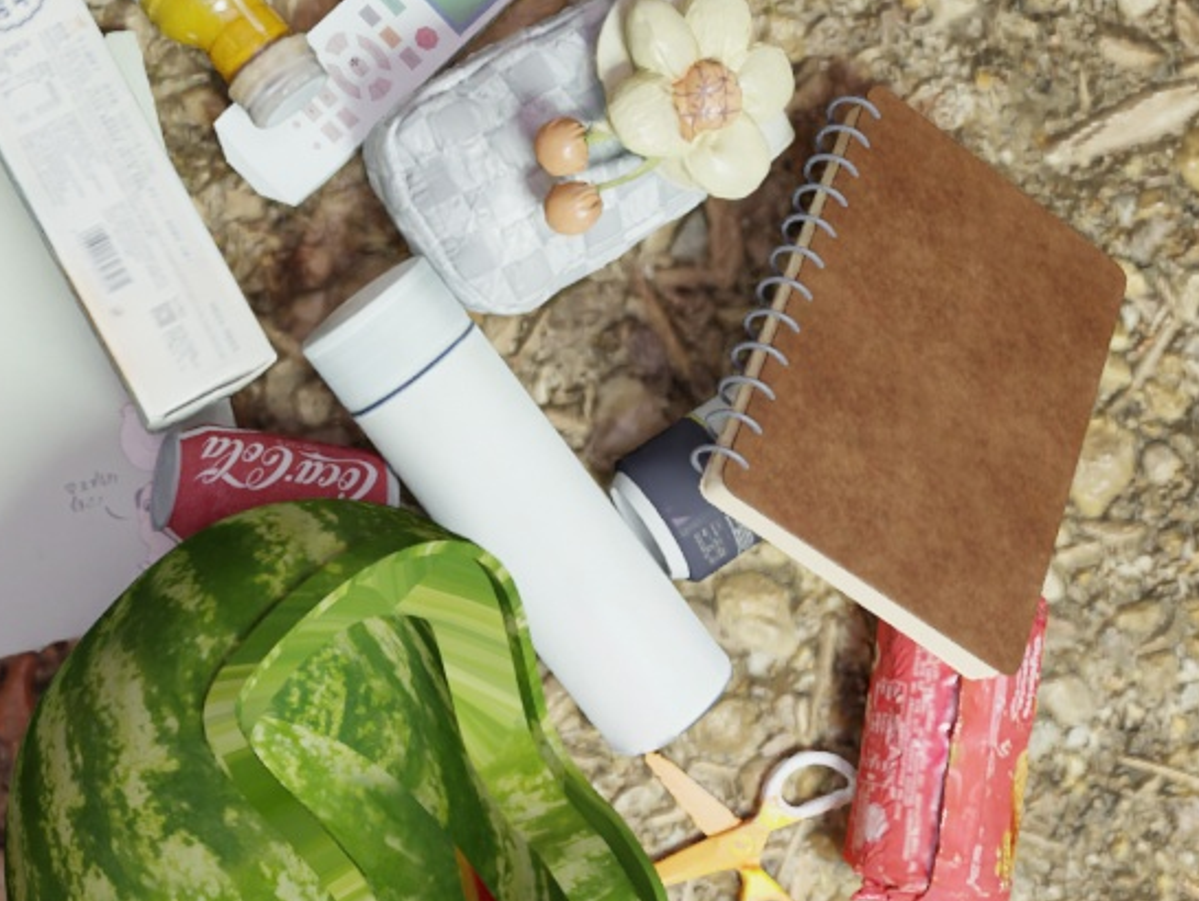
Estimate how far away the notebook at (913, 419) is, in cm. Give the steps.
Edge pixels: (1000, 172), (838, 592)
Actual size across the line of sight ≈ 19.3 cm
Size in pixels = √((1000 − 838)² + (592 − 172)²) = 450 px
Focal length ≈ 2020 px
Distance = focal length × actual size / size in pixels = 2020 × 19.3 / 450 = 86.6 cm
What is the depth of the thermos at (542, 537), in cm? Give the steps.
Edge pixels: (353, 295), (690, 726)
Actual size across the line of sight ≈ 23.4 cm
Size in pixels = √((690 − 353)² + (726 − 295)²) = 547 px
Distance = focal length × actual size / size in pixels = 2020 × 23.4 / 547 = 86.4 cm
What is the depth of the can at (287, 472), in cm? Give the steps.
Edge pixels: (149, 504), (387, 465)
Actual size across the line of sight ≈ 10.3 cm
Size in pixels = √((387 − 149)² + (504 − 465)²) = 241 px
Distance = focal length × actual size / size in pixels = 2020 × 10.3 / 241 = 86.3 cm
